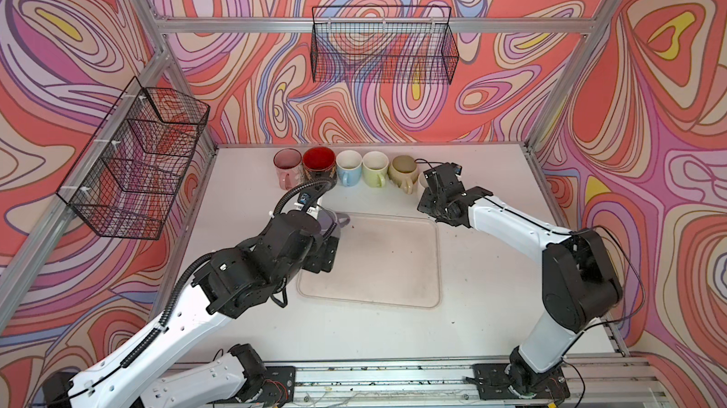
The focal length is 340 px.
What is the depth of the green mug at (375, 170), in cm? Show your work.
Physical span ≈ 11.9 cm
Edges: (375, 151), (375, 189)
Span in pixels = 189 - 151 = 38 px
Depth = focal length × physical span / span in pixels = 340 × 11.9 / 38 = 106.5 cm
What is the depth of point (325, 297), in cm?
87.3
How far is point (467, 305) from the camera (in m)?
0.87
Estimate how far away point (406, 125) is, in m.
1.22
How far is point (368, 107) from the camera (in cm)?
115.2
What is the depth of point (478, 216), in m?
0.63
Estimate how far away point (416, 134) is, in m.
1.25
